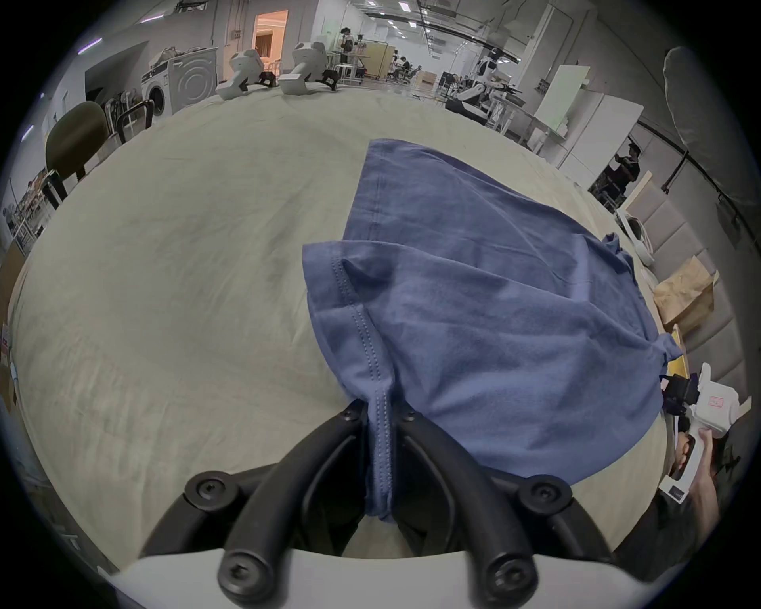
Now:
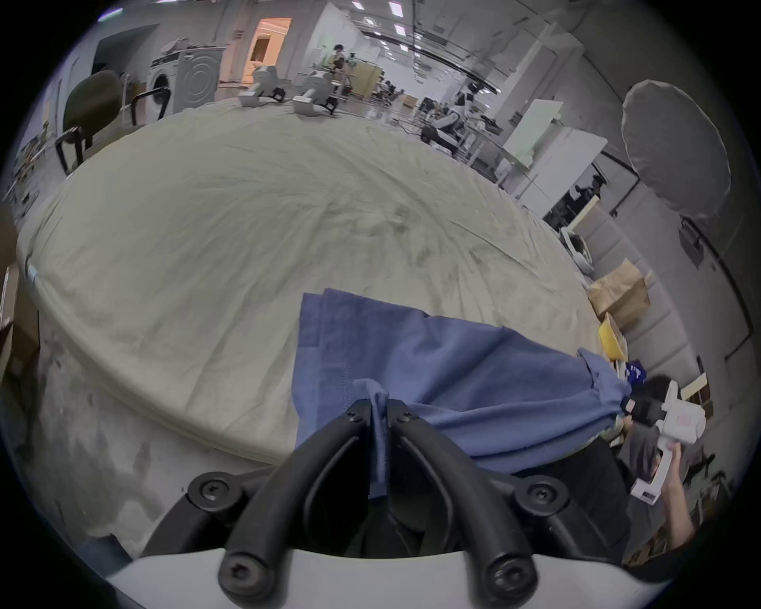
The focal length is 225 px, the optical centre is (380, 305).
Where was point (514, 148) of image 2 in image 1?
[546, 116]
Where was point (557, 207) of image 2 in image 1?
[598, 180]
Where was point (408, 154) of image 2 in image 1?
[433, 123]
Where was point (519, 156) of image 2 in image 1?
[552, 125]
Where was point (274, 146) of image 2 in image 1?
[225, 142]
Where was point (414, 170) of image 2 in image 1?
[446, 143]
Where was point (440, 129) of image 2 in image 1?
[465, 101]
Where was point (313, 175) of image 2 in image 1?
[263, 178]
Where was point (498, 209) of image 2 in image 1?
[559, 193]
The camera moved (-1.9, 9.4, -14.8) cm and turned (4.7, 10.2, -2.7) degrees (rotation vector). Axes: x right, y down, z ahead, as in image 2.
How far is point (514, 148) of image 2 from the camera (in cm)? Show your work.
In image 1: (546, 116)
Lens distortion: too large to triangulate
Depth by eye ≈ 294.0 cm
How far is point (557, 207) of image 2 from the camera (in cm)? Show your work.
In image 1: (598, 180)
Lens distortion: too large to triangulate
Depth by eye ≈ 222.4 cm
